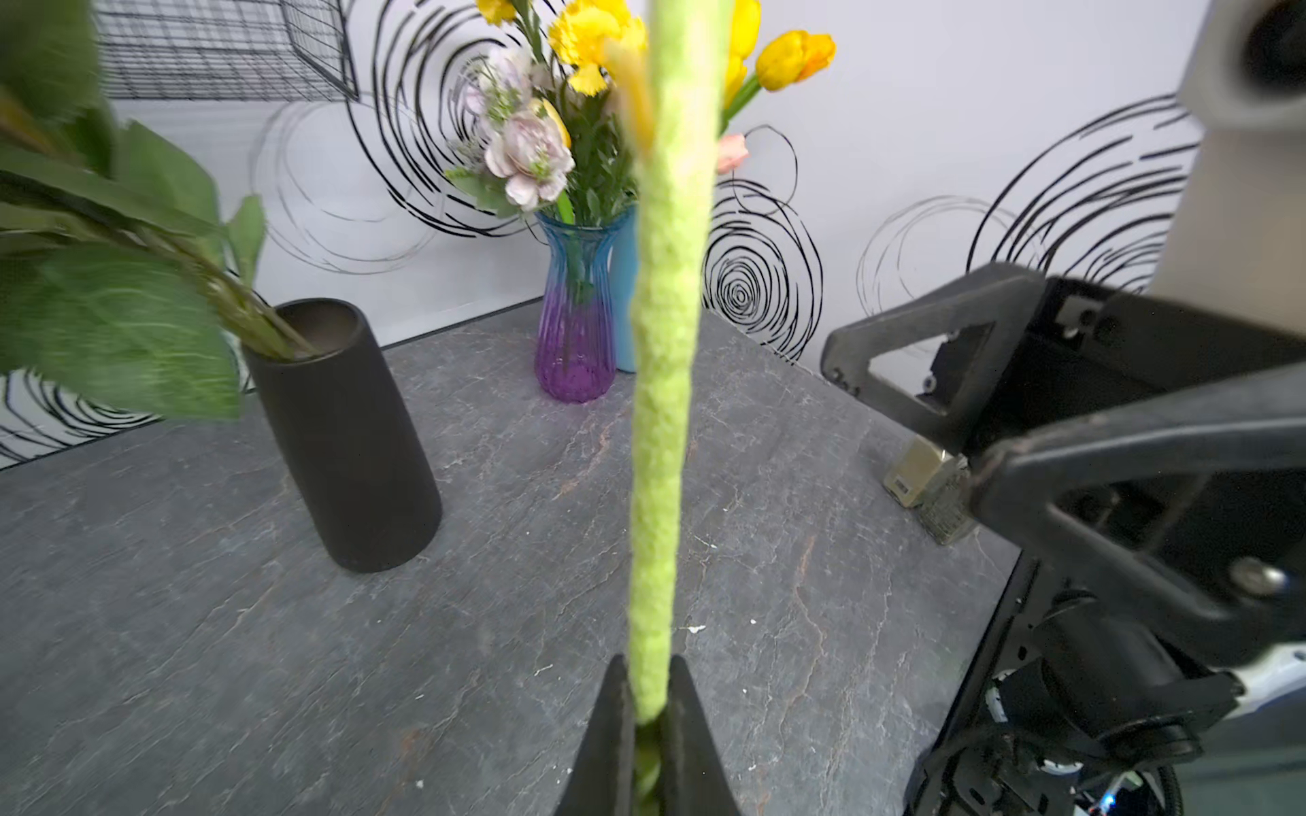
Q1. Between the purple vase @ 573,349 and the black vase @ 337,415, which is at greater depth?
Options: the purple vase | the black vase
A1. the purple vase

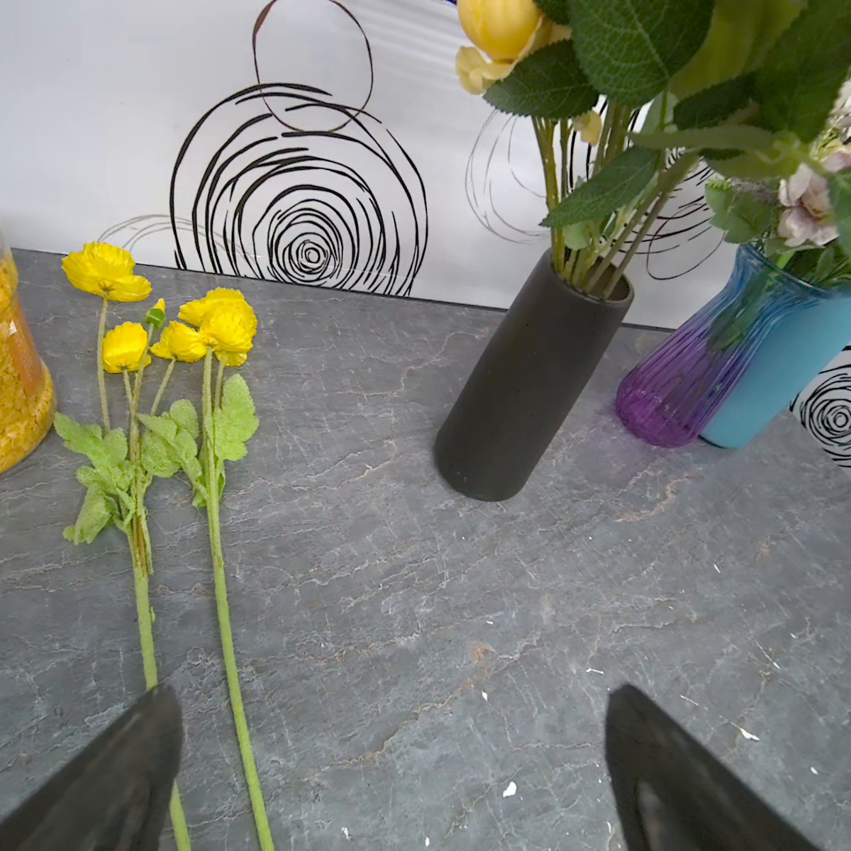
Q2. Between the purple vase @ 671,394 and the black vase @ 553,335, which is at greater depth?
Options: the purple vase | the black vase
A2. the purple vase

